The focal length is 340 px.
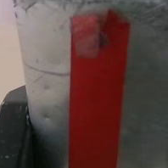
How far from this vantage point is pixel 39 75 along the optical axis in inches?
2.55

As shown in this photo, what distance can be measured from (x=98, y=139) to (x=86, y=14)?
0.02 metres

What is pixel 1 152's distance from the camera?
0.06m

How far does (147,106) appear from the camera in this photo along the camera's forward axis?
6.1cm

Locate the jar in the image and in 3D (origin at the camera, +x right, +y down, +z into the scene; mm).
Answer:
(115,81), at (6, 0, 60)

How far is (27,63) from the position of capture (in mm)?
66

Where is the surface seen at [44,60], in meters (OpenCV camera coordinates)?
(-0.007, -0.004, 0.063)

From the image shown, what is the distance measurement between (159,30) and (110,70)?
0.01m

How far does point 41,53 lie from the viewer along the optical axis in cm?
6.3

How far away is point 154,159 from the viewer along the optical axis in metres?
0.07

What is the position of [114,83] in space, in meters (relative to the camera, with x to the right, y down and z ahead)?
(0.005, 0.000, 0.060)

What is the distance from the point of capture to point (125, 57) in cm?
5.8

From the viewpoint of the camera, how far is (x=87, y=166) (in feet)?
0.22
